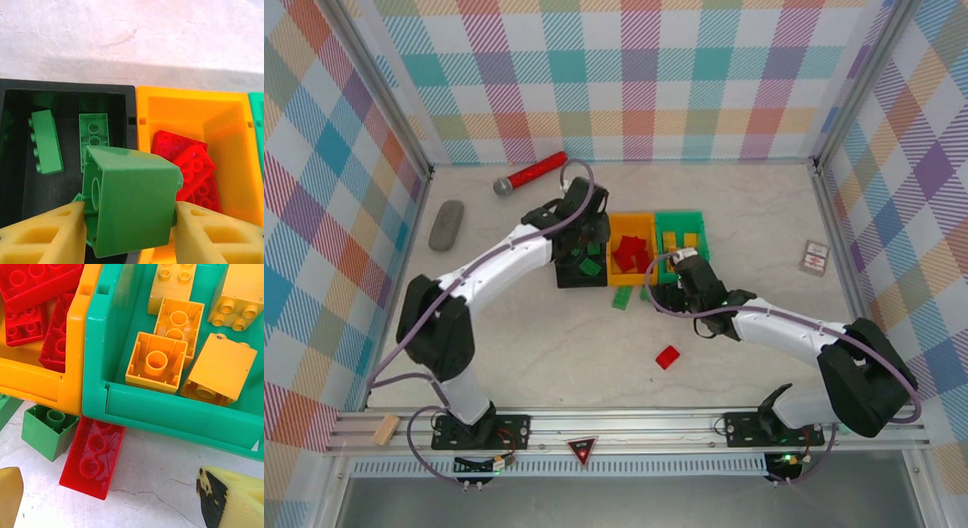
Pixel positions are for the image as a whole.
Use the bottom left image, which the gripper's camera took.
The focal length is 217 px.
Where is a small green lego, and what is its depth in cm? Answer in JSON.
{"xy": [49, 432], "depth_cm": 14.3}
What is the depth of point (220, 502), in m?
0.075
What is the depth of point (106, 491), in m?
0.134
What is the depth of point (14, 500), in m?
0.086
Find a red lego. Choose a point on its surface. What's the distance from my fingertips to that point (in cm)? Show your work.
Where the fingertips would meet: pixel (109, 478), depth ~ 9.3 cm
Red lego: pixel (93, 456), depth ~ 14.4 cm
Forward = object depth - fingertip depth = 14.4 - 9.3 = 5.1 cm
Right of the fingertips ~ -1.0 cm
Down from the fingertips ~ 0.5 cm
Total distance = sqrt(forward**2 + right**2 + down**2) = sqrt(5.1**2 + (-1.0)**2 + 0.5**2) = 5.2 cm
